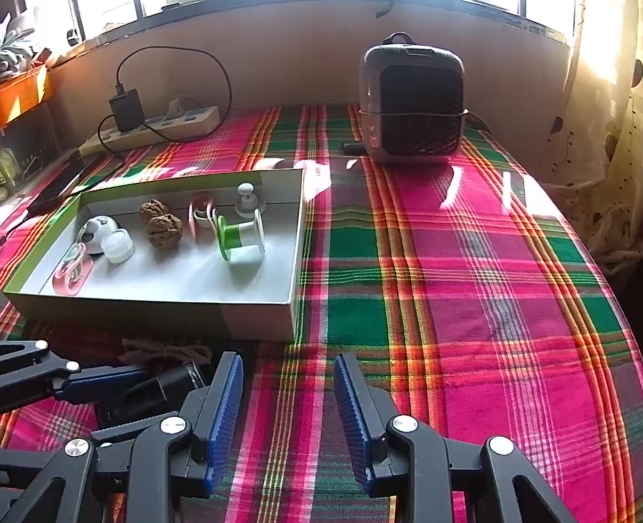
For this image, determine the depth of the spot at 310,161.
35.5 cm
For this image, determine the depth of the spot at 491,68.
46.1 cm
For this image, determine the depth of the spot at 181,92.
50.5 cm
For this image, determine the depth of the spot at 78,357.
17.4 cm
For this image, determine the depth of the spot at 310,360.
17.9 cm
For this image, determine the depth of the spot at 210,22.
42.3 cm
